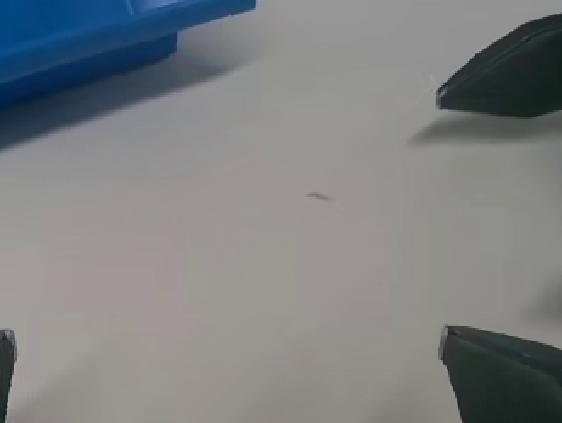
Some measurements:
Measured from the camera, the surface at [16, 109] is 19.9 centimeters away.
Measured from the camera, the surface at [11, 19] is 16.5 centimeters away.
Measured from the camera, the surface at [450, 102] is 21.0 centimeters away.
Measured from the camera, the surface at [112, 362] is 12.9 centimeters away.
